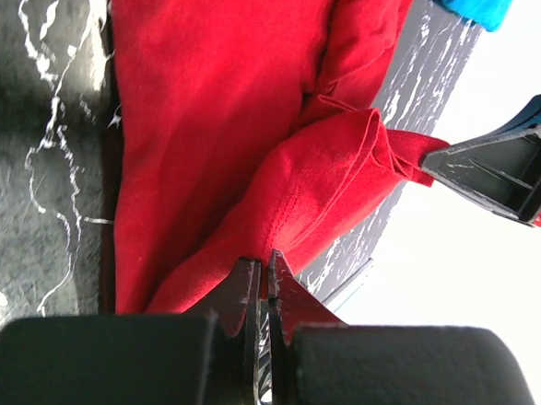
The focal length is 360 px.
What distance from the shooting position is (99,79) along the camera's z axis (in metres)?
0.134

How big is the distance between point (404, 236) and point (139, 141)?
27.95 inches

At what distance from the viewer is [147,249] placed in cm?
17.9

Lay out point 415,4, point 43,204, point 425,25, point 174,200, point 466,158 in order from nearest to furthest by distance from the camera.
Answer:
point 43,204 → point 174,200 → point 466,158 → point 415,4 → point 425,25

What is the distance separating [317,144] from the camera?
0.579ft

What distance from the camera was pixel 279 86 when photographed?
0.200 m

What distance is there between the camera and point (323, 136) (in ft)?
0.590

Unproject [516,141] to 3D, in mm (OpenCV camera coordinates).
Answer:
(182, -45, 263)

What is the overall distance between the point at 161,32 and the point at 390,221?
2.234 feet

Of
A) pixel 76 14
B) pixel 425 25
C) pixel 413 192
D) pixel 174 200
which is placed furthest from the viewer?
pixel 413 192

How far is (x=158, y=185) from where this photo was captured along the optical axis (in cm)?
16.7

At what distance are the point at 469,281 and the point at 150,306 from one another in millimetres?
714

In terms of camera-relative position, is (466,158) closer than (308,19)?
No

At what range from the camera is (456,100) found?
63.6 centimetres

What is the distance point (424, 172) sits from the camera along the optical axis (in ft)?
0.899

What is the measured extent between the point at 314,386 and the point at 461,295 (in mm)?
818

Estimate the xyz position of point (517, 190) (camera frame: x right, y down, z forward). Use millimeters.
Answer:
(185, -9, 267)

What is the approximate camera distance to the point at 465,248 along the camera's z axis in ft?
2.296

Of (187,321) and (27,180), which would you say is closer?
(187,321)

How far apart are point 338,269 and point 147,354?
588 millimetres

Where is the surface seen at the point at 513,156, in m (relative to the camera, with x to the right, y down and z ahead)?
(0.181, -0.035, 0.265)

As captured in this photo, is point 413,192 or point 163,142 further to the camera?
point 413,192
